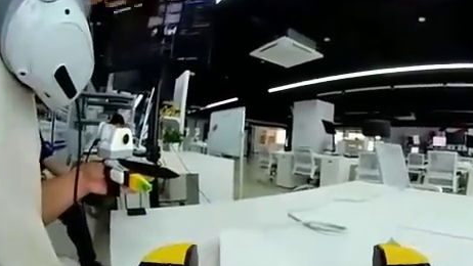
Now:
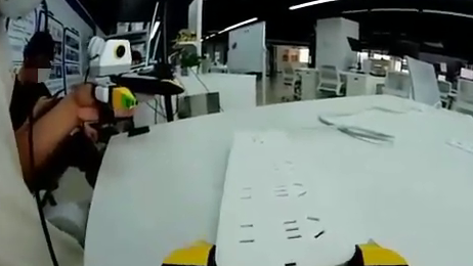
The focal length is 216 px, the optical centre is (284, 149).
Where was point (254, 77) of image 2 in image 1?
[232, 161]
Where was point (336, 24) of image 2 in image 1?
[312, 106]
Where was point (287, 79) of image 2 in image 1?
[263, 162]
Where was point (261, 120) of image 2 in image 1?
[240, 217]
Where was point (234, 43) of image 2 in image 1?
[215, 125]
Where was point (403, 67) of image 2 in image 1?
[374, 148]
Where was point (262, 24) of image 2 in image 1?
[242, 108]
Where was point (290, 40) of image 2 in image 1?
[268, 121]
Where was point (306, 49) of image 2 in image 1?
[283, 130]
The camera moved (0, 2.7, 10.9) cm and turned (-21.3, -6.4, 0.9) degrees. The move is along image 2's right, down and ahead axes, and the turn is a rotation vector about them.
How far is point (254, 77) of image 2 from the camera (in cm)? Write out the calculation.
Match in image 1: (232, 161)
Lens distortion: small
With the camera's turn undone = (232, 161) rotated by (21.3, 6.4, -0.9) degrees = (255, 80)
Parallax in y = 80 − 77 = 3 px, too small to triangulate
Depth ≈ 201.8 cm
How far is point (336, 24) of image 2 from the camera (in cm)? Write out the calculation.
Match in image 1: (312, 106)
Lens distortion: too large to triangulate
Depth ≈ 540.9 cm
